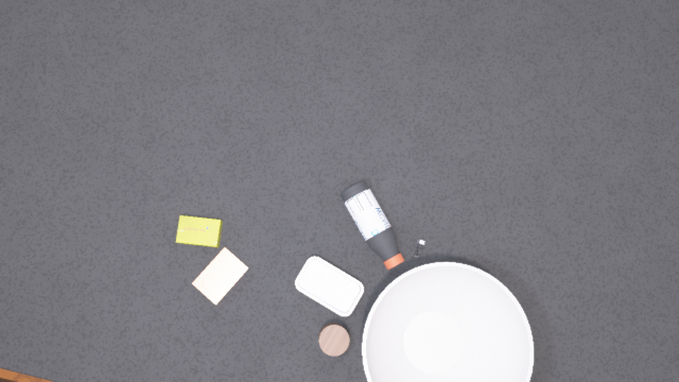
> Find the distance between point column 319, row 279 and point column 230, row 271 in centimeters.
13.8
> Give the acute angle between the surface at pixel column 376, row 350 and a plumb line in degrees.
32
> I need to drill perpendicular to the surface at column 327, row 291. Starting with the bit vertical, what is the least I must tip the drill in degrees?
0
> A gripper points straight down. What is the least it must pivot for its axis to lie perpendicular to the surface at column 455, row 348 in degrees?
0
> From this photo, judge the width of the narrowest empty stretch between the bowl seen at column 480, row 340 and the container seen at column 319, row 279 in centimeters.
4.3
